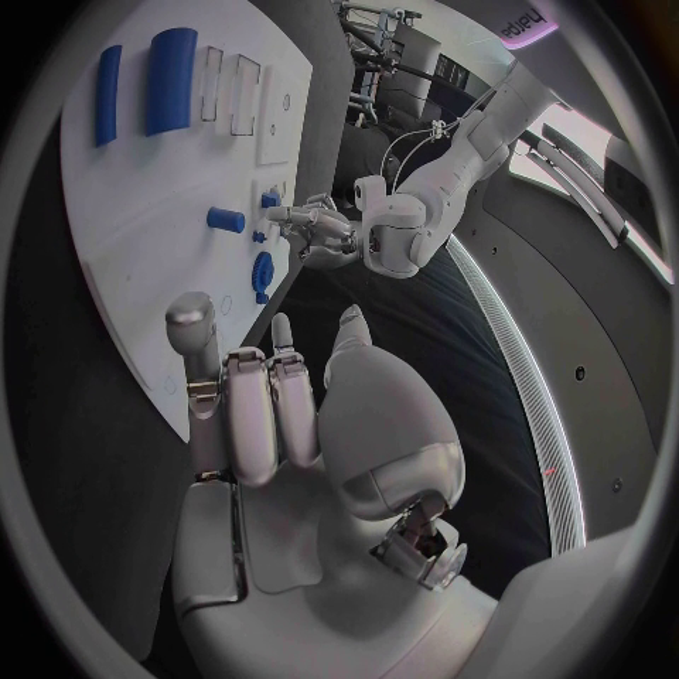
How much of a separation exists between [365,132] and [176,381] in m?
1.537

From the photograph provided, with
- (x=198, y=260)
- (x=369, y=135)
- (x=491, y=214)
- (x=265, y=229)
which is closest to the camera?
(x=198, y=260)

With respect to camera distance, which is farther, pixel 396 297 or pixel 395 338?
pixel 396 297

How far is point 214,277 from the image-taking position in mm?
183

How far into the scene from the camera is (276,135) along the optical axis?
0.205 meters

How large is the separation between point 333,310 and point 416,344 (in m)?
0.528

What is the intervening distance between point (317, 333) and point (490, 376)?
125.7 centimetres

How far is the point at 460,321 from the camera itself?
55.65 inches

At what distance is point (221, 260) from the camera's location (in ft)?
0.617

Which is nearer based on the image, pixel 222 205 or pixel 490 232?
pixel 222 205

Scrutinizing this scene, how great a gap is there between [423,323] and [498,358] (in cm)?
82.3

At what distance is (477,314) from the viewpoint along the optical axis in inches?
63.22

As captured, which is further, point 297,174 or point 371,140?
point 371,140

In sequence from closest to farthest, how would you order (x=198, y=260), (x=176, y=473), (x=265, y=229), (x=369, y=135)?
(x=198, y=260), (x=176, y=473), (x=265, y=229), (x=369, y=135)

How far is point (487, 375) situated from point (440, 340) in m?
0.439

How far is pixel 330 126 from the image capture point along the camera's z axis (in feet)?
1.403

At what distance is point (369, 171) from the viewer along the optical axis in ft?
3.703

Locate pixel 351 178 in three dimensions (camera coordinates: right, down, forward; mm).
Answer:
(123, -912, 1169)

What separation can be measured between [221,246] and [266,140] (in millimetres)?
134

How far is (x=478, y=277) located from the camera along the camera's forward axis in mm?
1841

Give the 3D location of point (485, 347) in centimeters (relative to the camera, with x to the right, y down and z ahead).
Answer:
(128.0, 5.2, 131.0)

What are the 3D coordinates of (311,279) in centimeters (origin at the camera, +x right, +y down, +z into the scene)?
(-14.1, -30.4, 117.4)

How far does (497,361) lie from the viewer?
1.247 metres
